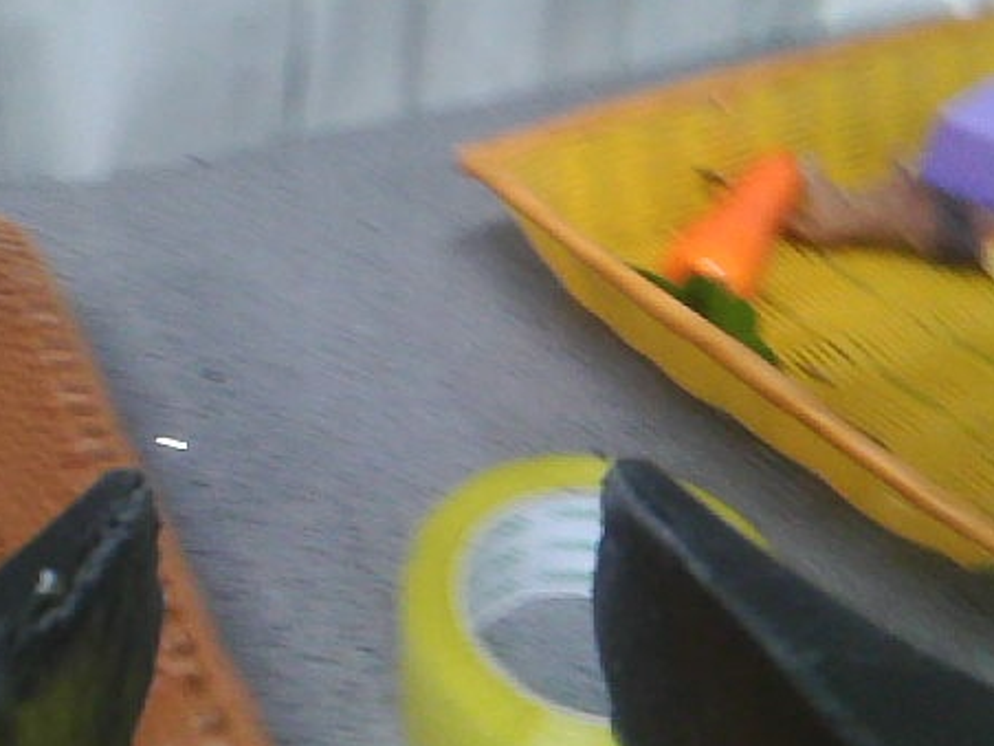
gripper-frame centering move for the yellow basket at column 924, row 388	229 mm to the right; 124 mm down
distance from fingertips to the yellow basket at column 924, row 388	399 mm
